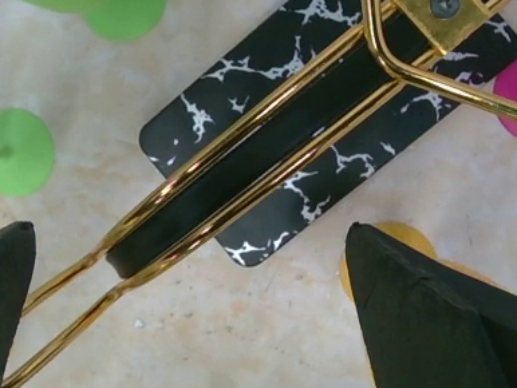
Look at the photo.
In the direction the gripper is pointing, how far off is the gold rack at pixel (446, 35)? Something like 2.5cm.
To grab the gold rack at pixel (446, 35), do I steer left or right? Looks like right.
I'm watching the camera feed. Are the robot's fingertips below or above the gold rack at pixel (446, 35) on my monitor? In the camera image, the robot's fingertips are below the gold rack at pixel (446, 35).
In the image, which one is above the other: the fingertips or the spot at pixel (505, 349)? The fingertips appear above the spot at pixel (505, 349) in the image.
